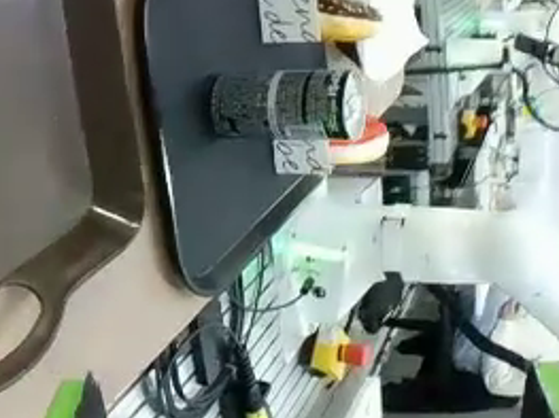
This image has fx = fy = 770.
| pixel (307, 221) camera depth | 121.0 cm. |
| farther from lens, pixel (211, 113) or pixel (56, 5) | Pixel (211, 113). |
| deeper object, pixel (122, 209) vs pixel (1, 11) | Pixel (122, 209). |
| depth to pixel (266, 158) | 69.2 cm. |
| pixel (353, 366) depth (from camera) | 144.2 cm. |
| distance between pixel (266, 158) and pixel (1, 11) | 35.6 cm. |
